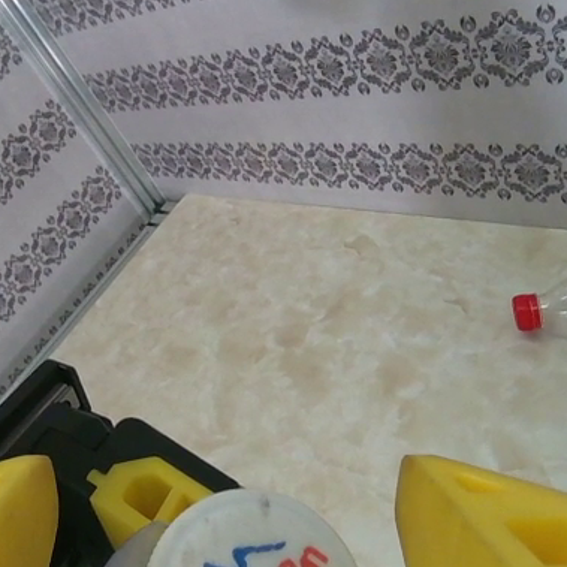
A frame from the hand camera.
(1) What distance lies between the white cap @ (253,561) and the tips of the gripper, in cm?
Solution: 1.2 cm
